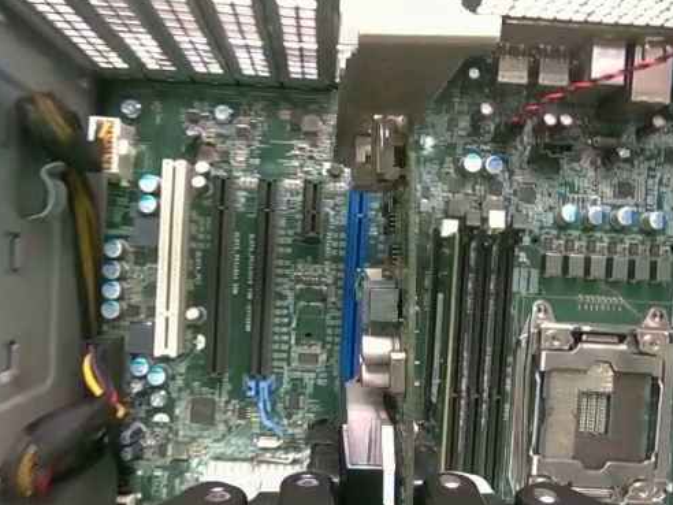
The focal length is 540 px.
distance camera to the green motherboard located at 283,292 - 9.7 inches
distance from camera to the empty CPU socket located at 591,407 - 9.7 inches
depth of the spot at pixel 441,394 - 9.6 inches
the spot at pixel 378,464 or the spot at pixel 490,181 farther away - The spot at pixel 490,181
the spot at pixel 215,92 distance from viewpoint - 9.8 inches
